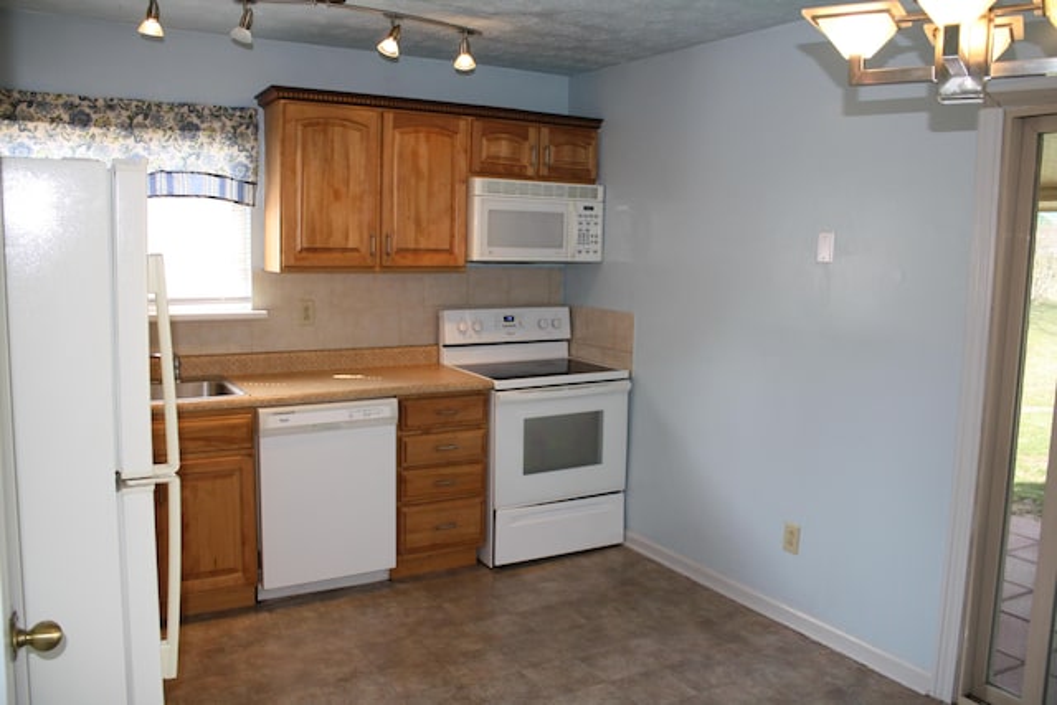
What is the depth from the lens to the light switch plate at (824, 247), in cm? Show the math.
Edge pixels: (826, 231), (824, 263)
Actual size across the line of sight ≈ 12.2 cm
Size in pixels = √((826 − 824)² + (263 − 231)²) = 32 px
Focal length ≈ 900 px
Distance = focal length × actual size / size in pixels = 900 × 12.2 / 32 = 343.1 cm
